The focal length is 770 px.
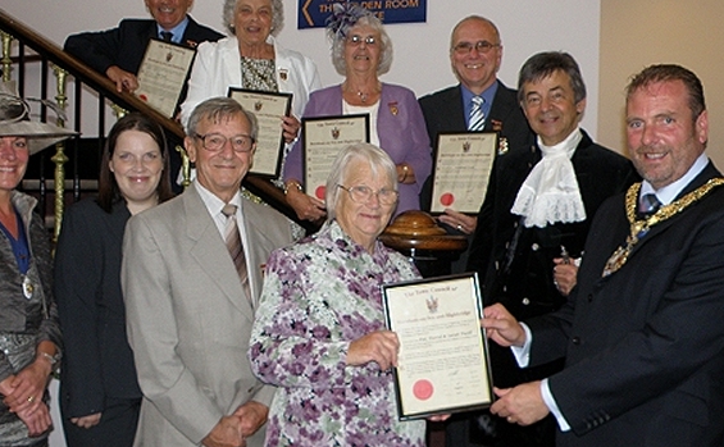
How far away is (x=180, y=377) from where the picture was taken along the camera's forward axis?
2179 millimetres

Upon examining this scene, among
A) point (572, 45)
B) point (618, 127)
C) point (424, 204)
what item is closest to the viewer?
point (424, 204)

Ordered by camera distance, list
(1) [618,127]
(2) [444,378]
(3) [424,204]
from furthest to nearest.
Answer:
(1) [618,127] → (3) [424,204] → (2) [444,378]

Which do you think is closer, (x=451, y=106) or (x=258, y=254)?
(x=258, y=254)

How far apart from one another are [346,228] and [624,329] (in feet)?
2.58

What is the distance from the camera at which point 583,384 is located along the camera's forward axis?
199cm

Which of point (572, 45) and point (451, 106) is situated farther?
point (572, 45)

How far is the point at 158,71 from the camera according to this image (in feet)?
12.9

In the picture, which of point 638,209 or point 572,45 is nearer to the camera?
point 638,209

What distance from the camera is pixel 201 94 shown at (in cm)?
373

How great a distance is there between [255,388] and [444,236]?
2.53ft

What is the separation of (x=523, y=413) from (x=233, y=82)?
2298 mm

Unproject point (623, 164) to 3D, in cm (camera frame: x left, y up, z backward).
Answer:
(-94, 21, -280)

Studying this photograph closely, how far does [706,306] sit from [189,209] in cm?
146

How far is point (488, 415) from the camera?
9.67 ft

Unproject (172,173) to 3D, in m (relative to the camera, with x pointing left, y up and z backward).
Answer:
(0.93, 0.24, -3.73)

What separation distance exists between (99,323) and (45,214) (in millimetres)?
1551

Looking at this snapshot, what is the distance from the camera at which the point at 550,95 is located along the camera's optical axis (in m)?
2.79

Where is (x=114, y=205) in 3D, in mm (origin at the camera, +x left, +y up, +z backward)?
(851, 62, -2615)

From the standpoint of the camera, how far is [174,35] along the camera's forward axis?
4195 millimetres

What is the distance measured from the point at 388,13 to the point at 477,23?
97cm

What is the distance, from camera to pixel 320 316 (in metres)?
2.01

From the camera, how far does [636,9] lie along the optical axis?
5.77m
